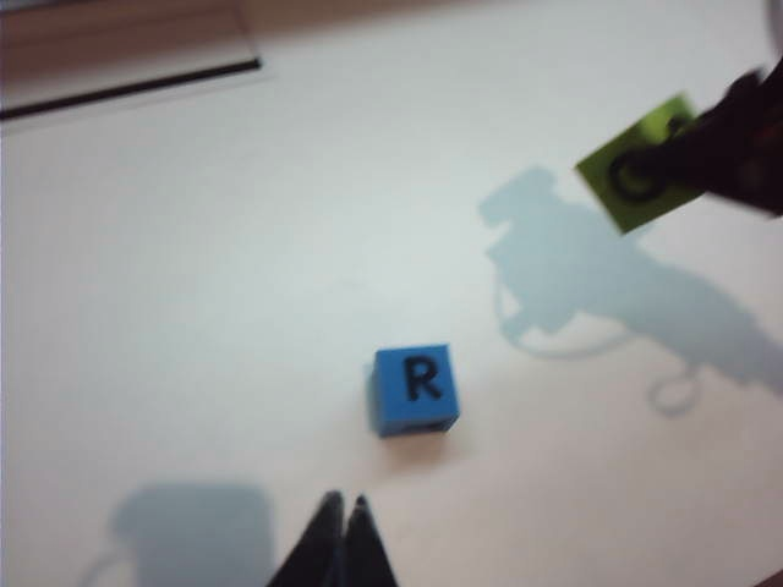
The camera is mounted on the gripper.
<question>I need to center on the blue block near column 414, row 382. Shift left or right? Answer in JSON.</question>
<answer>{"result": "right"}</answer>
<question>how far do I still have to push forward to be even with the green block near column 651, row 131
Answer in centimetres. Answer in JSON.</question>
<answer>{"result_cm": 23.9}</answer>
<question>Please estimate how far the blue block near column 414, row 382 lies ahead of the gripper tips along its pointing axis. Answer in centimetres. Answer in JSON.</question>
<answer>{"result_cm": 23.1}</answer>
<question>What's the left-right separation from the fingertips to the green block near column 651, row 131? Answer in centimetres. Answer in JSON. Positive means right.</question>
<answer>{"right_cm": 14.0}</answer>
